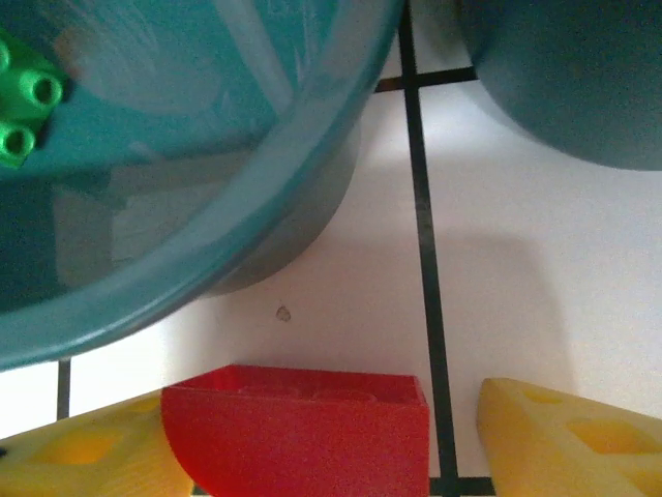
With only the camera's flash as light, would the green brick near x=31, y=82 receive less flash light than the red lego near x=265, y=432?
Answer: yes
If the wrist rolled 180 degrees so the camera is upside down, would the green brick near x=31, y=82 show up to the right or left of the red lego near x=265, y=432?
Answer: right
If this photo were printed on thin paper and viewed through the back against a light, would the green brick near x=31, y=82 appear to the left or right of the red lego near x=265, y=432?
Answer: right
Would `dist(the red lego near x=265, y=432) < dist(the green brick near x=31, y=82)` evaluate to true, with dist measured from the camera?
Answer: yes
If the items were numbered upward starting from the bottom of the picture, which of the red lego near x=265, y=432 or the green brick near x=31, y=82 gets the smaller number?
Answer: the red lego
